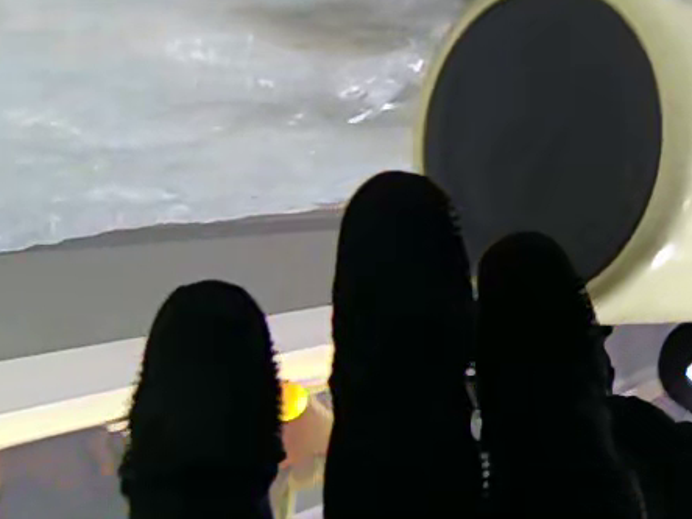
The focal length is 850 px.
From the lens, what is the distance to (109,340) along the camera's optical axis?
643 millimetres

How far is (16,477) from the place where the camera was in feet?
1.916

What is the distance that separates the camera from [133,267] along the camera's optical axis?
67.0 cm

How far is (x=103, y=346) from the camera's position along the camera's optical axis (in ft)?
2.095

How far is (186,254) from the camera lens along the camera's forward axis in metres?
0.701

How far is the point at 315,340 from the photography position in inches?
29.56

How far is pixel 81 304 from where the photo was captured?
0.638 metres

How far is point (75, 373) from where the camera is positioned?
2.047ft

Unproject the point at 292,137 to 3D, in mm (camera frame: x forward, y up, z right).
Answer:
(375, 51, -19)

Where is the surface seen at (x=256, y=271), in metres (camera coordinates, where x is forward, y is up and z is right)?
(0.735, -0.010, -0.066)

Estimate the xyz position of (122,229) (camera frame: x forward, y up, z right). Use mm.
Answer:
(663, 21, -149)

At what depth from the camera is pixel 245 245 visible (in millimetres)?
736
